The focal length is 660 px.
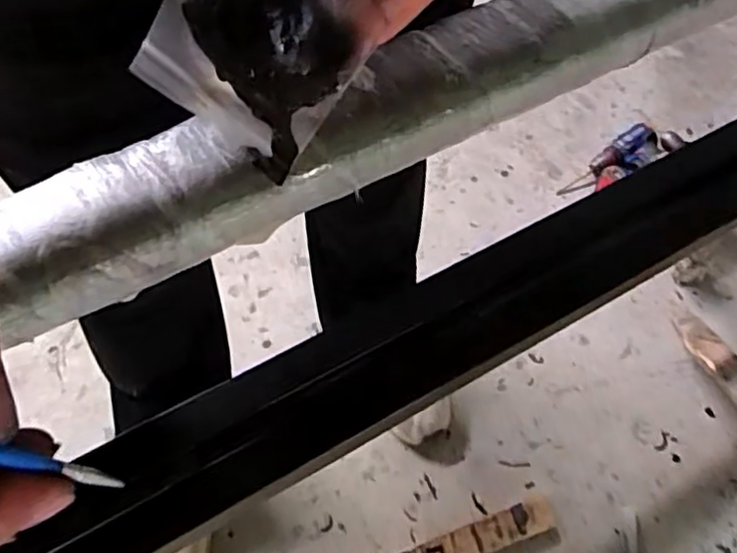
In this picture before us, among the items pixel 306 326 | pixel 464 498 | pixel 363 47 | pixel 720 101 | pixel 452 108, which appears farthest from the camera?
pixel 720 101

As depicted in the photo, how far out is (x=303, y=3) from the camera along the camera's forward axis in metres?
0.223

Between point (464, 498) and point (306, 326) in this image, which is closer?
point (464, 498)

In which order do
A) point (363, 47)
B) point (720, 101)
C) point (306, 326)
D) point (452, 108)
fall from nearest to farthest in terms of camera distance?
point (363, 47), point (452, 108), point (306, 326), point (720, 101)

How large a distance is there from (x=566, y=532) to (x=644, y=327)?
350 millimetres

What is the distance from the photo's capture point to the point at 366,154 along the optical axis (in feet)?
1.085

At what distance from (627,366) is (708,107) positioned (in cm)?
65.2

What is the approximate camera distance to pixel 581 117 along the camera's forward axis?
1.334m

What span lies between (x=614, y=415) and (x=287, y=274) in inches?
22.96

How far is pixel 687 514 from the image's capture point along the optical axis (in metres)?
0.952

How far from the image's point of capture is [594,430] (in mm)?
1014

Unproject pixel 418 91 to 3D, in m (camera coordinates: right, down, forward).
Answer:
(0.026, -0.097, 0.332)

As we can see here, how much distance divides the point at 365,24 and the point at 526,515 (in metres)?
0.857

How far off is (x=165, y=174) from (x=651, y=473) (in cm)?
91.2

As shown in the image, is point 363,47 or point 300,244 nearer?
point 363,47

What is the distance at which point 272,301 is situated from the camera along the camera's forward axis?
45.19 inches

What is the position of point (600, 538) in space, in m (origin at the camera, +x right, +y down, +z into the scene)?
(0.330, 0.364, 0.947)

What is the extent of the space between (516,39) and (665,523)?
2.757ft

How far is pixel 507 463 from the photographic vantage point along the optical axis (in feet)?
3.278

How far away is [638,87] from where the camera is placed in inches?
54.21

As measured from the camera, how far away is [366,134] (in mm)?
327

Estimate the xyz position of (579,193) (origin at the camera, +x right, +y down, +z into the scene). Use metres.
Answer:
(0.403, -0.160, 1.212)

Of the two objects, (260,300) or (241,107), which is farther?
(260,300)
